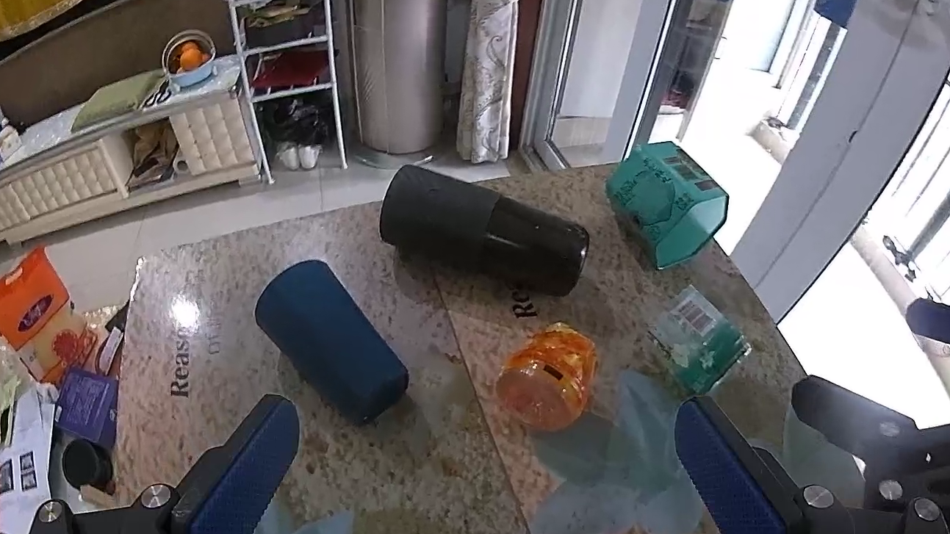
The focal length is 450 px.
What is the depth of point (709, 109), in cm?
186.0
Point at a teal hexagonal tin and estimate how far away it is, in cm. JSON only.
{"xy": [667, 205], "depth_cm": 38.8}
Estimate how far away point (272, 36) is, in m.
1.16
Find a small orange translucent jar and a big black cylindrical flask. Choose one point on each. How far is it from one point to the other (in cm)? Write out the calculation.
Small orange translucent jar: pixel (546, 377), depth ≈ 28.6 cm
Big black cylindrical flask: pixel (483, 238), depth ≈ 36.6 cm
Gap in the image plane ≈ 10.4 cm
Depth gap = 36.6 − 28.6 = 8.0 cm
Distance = √(gap in the image plane² + depth gap²) = √(10.4² + 8.0²) = 13.1 cm
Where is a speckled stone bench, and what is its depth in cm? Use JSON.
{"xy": [394, 517], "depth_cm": 27.4}
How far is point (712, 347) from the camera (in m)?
0.32
